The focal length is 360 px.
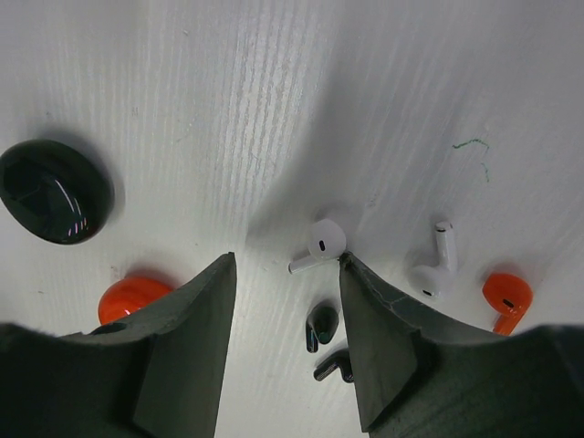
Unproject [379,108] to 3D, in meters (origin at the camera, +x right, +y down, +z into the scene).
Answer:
(0.029, -0.037, 0.118)

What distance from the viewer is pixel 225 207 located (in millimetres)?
152

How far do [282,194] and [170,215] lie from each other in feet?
0.18

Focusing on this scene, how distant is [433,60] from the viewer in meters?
0.11

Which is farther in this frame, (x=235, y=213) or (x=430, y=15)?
(x=235, y=213)

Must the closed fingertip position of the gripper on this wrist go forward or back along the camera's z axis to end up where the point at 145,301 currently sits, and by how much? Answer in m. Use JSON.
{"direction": "forward", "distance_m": 0.023}

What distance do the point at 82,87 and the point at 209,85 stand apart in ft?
0.18

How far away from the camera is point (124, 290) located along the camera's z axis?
175 millimetres

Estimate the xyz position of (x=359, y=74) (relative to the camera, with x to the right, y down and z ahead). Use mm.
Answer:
(22, -47, 114)

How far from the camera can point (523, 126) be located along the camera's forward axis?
0.11 metres

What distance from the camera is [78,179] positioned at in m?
0.15

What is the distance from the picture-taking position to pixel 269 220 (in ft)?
0.49

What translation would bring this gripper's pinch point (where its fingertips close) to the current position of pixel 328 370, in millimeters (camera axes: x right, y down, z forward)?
(20, 59, 31)

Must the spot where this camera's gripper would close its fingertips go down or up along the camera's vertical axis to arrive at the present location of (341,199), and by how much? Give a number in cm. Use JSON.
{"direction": "up", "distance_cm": 2.5}

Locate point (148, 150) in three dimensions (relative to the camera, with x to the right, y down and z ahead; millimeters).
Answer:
(-60, -29, 147)

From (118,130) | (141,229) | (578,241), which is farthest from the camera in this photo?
(141,229)

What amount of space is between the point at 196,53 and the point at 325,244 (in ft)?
0.28

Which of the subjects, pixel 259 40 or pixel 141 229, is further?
pixel 141 229

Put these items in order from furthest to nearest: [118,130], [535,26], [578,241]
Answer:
[118,130] > [578,241] > [535,26]

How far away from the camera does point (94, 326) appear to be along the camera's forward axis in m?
0.22

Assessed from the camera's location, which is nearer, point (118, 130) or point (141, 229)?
point (118, 130)

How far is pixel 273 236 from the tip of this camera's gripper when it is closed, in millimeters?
12

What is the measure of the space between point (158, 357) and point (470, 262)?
12.0 cm

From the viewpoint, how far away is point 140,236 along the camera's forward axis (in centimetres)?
17.2

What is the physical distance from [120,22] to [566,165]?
157 mm

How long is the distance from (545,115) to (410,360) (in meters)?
0.09

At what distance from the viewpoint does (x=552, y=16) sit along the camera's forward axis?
0.315 feet
